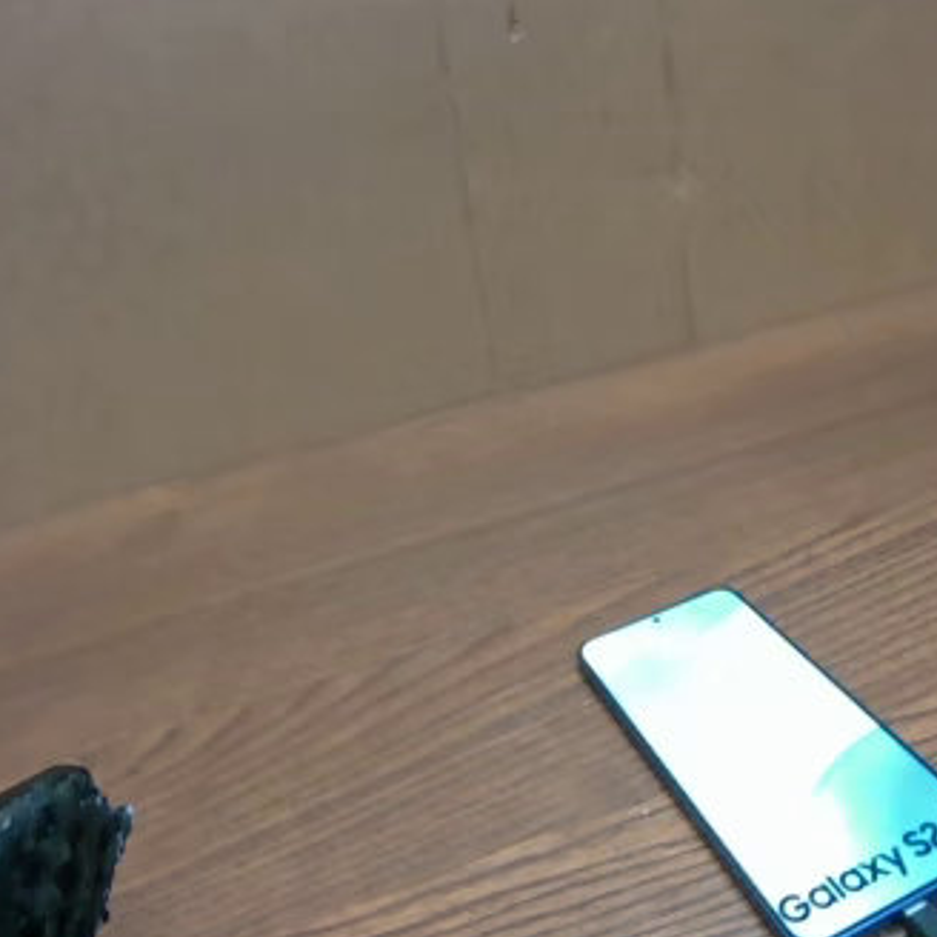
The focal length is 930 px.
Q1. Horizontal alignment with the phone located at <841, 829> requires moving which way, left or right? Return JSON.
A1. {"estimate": "right"}

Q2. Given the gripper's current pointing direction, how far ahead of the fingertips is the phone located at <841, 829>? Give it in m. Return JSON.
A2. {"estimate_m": 0.139}

